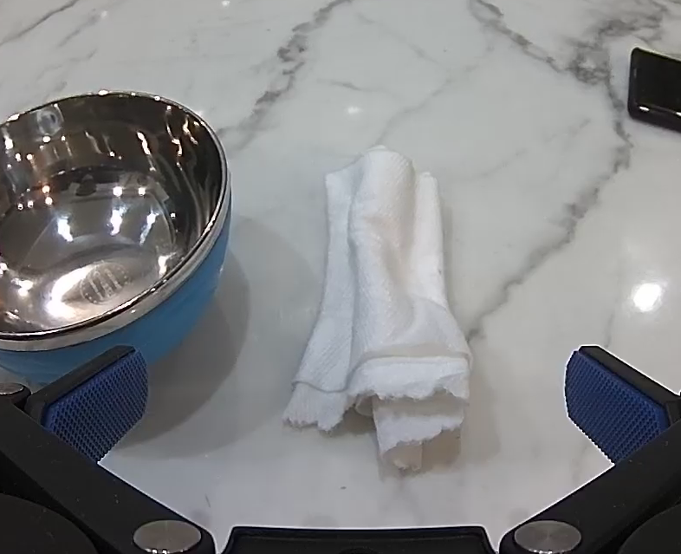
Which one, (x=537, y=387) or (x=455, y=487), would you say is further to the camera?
(x=537, y=387)

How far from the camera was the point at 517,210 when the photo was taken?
12.38 inches

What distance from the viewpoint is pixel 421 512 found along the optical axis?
222 millimetres

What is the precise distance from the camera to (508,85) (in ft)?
1.251

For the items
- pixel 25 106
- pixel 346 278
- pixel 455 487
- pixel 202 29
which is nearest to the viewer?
pixel 455 487

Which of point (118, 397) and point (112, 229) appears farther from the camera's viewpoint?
point (112, 229)

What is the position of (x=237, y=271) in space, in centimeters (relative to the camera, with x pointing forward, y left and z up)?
(29.5, 4.7, 0.2)

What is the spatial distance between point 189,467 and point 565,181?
23.3cm

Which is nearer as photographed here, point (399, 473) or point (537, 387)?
point (399, 473)

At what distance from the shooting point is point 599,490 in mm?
67

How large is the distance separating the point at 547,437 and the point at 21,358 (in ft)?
0.629

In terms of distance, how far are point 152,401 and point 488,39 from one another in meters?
0.323

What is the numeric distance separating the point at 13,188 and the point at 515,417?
0.752 feet

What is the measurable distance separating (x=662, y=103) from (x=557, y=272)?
15.4cm

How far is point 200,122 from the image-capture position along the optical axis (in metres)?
0.244

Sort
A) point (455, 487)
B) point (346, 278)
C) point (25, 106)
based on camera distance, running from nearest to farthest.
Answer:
point (455, 487) → point (346, 278) → point (25, 106)

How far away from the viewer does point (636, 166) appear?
1.096 ft

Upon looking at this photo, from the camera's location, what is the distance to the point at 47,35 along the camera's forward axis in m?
0.441

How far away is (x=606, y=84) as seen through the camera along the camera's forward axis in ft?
1.257

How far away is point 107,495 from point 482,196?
0.920ft

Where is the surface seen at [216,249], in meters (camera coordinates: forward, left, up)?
(0.221, 0.043, 0.009)

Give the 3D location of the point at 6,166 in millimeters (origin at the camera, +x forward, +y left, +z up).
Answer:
(253, 145, 44)

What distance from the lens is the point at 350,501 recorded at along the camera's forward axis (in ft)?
0.742
